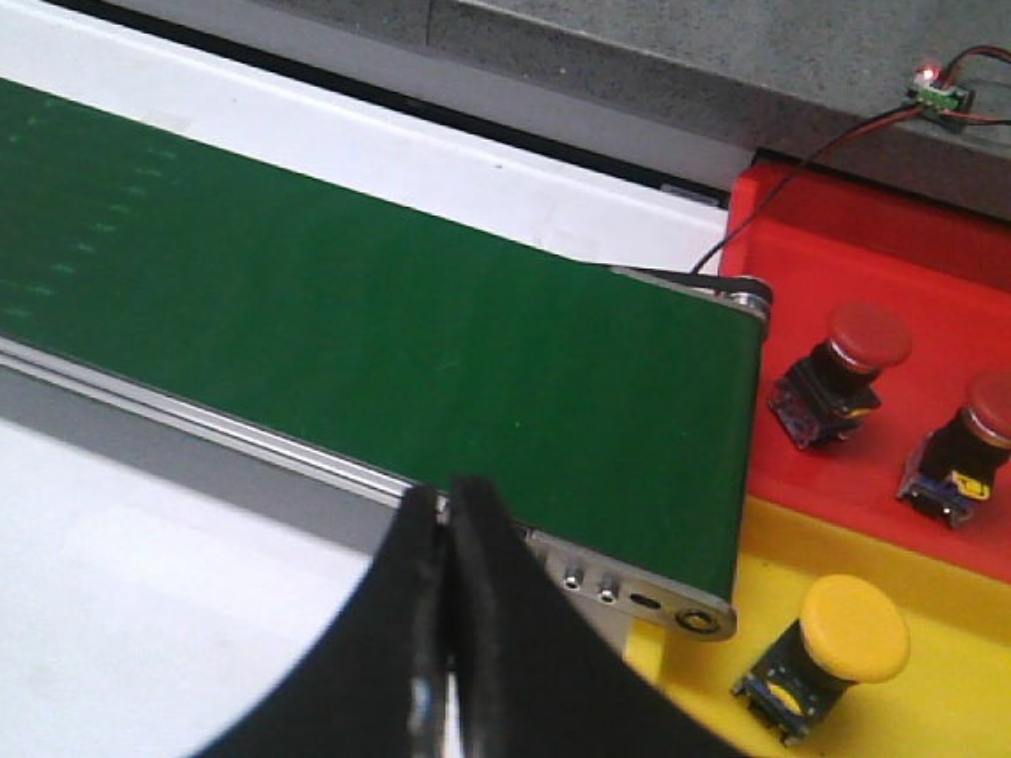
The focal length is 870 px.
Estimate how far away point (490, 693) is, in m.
0.069
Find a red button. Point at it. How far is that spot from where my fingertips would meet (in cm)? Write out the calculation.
Where the fingertips would meet: at (462, 552), depth ~ 11.7 cm
Red button: at (866, 333), depth ~ 40.3 cm
Forward = object depth - fingertip depth = 40.3 - 11.7 = 28.6 cm
Right of the fingertips ~ 19.3 cm
Down from the fingertips ~ -2.3 cm
Straight-line distance = sqrt(forward**2 + right**2 + down**2) = sqrt(28.6**2 + 19.3**2 + (-2.3)**2) = 34.6 cm
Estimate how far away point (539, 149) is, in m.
0.597
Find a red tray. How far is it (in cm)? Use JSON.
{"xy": [836, 241], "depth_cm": 55.7}
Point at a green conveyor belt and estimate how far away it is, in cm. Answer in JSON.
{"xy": [423, 347], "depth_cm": 38.1}
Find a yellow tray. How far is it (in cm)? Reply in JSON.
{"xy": [946, 709], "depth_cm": 36.5}
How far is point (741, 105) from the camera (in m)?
0.513
